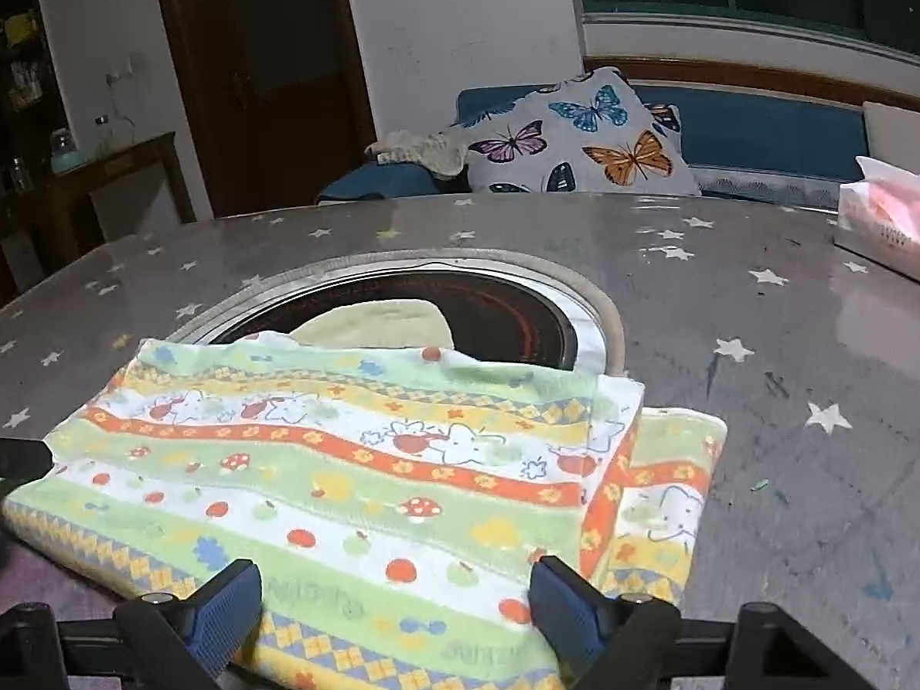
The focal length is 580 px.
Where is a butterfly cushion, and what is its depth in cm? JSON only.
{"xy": [581, 144], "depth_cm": 135.3}
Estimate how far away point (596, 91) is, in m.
1.377
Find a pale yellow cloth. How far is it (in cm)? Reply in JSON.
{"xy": [380, 326], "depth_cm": 34.4}
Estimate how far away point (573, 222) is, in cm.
46.0
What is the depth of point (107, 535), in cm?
19.9
